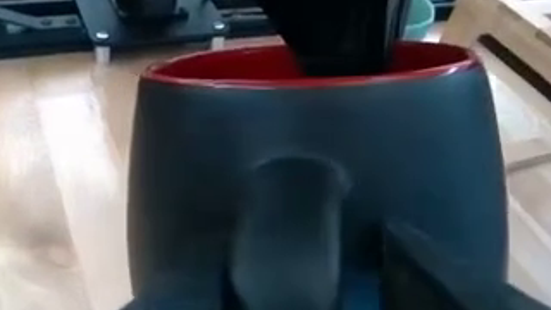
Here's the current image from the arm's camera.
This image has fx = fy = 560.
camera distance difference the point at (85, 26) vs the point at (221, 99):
345 mm
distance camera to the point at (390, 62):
170 mm
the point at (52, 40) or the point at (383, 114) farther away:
The point at (52, 40)
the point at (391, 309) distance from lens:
94 mm
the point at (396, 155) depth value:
110 mm
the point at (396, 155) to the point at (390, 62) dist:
67 mm
